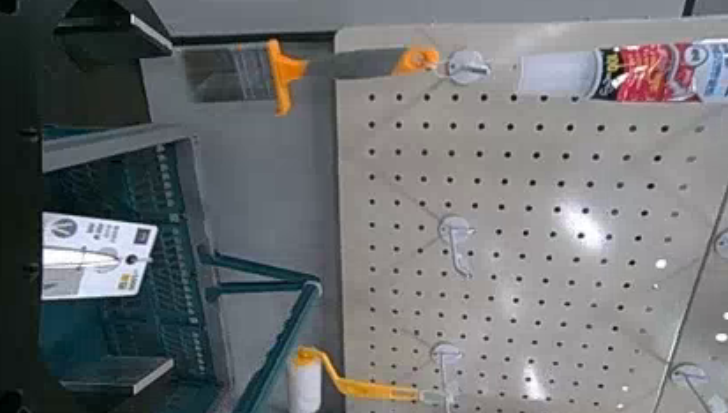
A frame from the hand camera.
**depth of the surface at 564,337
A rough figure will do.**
~46 centimeters

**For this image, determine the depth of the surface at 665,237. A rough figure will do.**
~40 centimeters

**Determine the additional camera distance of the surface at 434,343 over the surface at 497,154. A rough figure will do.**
~9 centimeters

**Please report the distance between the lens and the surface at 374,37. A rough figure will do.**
~40 centimeters

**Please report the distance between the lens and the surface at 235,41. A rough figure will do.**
~44 centimeters

